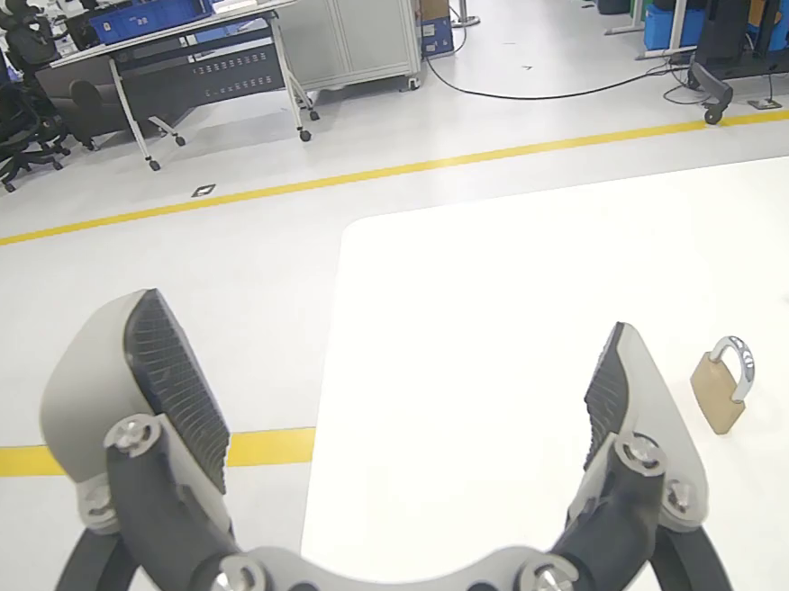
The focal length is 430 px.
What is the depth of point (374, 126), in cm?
269.0
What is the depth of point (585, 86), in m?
2.569
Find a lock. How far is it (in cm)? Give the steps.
Position in the image: (721, 388)
Opposite edges: (695, 369), (746, 395)
Span in pixels = √((746 - 695)² + (395 - 369)²) = 57 px
Actual span ≈ 3.7 cm
Depth = focal length · actual span / span in pixels = 430 · 3.7 / 57 = 27.9 cm
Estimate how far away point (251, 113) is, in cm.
333.3
